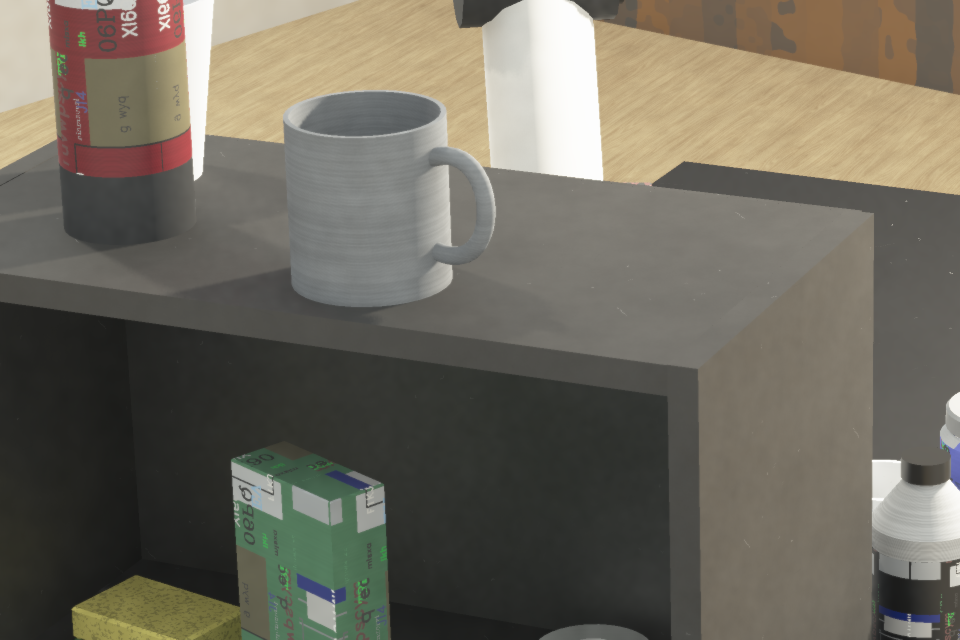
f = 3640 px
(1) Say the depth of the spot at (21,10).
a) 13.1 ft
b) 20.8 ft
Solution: b) 20.8 ft
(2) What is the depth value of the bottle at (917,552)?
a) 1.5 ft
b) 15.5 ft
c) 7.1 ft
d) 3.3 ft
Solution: c) 7.1 ft
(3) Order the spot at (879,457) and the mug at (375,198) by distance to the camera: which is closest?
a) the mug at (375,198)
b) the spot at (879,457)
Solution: a) the mug at (375,198)
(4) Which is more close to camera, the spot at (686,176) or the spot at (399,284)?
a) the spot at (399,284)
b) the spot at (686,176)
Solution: a) the spot at (399,284)
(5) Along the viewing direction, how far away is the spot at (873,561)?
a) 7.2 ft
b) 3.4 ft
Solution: a) 7.2 ft
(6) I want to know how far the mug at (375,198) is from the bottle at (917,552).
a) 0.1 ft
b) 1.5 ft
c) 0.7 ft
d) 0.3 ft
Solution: b) 1.5 ft
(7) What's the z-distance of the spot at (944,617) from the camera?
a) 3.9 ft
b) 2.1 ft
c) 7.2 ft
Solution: c) 7.2 ft
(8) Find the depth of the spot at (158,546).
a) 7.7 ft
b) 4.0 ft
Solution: a) 7.7 ft
